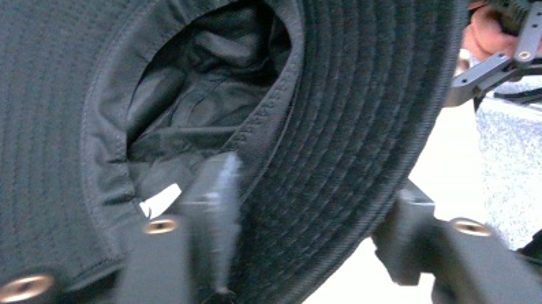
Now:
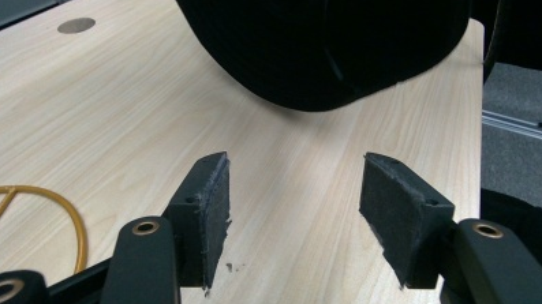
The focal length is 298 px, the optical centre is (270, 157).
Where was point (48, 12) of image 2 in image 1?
out of view
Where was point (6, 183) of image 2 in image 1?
out of view
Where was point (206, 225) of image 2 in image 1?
on the gripper
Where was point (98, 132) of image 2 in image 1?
out of view
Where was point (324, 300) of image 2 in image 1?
out of view
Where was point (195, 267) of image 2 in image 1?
on the gripper
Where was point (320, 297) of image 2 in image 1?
out of view
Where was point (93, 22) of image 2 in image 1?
out of view
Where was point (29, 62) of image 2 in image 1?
out of view
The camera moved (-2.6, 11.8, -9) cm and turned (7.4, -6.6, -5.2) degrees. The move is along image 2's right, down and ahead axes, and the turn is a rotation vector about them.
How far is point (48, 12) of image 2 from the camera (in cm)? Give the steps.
Match in image 1: out of view, so can't triangulate
Estimated depth ~ 44.8 cm
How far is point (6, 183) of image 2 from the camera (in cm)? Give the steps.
Match in image 1: out of view, so can't triangulate
Estimated depth ~ 23.3 cm
